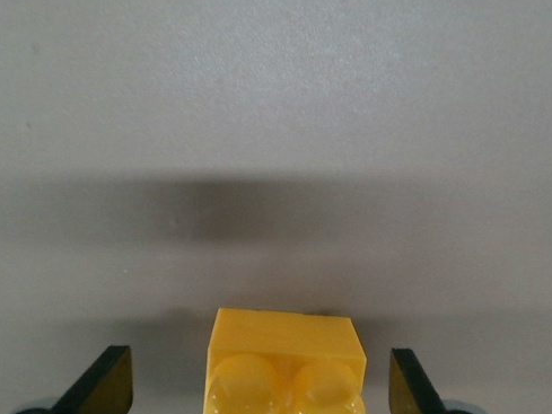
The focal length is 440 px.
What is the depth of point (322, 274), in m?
0.202
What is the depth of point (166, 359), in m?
0.203
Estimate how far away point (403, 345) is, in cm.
21.0
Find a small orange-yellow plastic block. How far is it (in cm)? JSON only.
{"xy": [278, 364], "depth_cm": 16.7}
